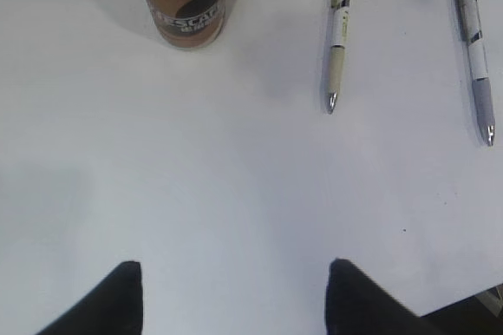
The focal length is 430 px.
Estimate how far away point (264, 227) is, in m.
0.350
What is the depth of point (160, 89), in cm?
35.6
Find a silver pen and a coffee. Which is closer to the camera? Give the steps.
Silver pen: pixel (467, 2), depth: about 35.7 cm
Coffee: pixel (187, 10), depth: about 28.2 cm
Compare the depths: 28.2 < 35.7
Closer to the camera: coffee
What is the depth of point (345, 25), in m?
0.352
